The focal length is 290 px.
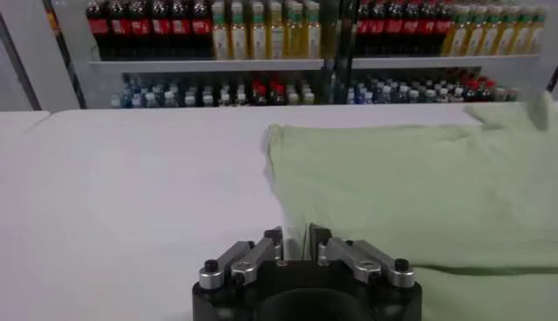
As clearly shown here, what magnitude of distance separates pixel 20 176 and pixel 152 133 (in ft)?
0.493

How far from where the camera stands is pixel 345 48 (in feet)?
3.490

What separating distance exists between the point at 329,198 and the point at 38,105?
2122 millimetres

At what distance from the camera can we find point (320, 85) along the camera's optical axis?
4.105 ft

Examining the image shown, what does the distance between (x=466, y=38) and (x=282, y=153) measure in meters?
1.275

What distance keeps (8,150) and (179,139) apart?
0.207 metres

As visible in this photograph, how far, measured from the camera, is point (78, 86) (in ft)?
3.379

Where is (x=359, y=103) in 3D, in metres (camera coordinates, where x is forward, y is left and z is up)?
(1.297, -0.363, 0.278)

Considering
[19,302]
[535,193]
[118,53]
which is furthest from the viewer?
[118,53]

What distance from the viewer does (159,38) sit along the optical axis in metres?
1.071

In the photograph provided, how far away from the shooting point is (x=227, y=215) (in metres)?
0.271

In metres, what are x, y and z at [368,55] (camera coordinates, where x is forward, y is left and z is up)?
(1.199, -0.373, 0.458)

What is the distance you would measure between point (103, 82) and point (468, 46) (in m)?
1.541

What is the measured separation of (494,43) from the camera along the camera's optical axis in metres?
1.237

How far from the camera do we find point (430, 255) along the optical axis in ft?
0.769

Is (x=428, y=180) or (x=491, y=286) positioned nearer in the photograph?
(x=491, y=286)

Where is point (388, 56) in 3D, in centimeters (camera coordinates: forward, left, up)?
(120.2, -45.9, 45.6)

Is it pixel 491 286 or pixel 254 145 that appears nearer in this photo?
pixel 491 286

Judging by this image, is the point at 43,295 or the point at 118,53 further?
the point at 118,53

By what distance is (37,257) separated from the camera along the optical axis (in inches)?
8.85

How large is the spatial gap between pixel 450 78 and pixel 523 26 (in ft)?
1.072

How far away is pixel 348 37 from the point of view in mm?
1044

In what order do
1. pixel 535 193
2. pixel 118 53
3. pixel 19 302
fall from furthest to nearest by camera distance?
1. pixel 118 53
2. pixel 535 193
3. pixel 19 302
